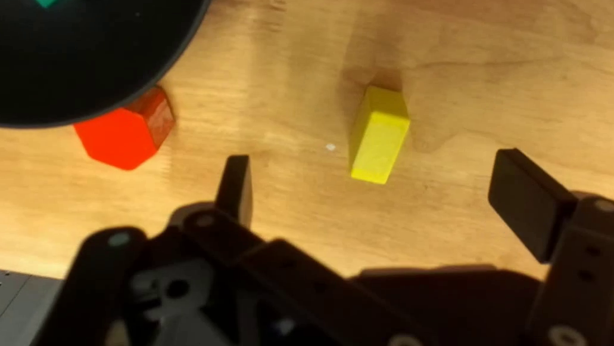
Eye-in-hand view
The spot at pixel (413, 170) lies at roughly 243 mm from the camera.
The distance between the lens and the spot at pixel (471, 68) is 209 mm.
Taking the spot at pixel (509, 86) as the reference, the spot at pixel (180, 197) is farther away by 60 mm.
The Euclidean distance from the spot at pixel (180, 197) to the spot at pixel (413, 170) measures 141 mm.
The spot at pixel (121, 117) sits 200 mm from the camera.
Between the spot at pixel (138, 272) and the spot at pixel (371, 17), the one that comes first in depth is the spot at pixel (138, 272).
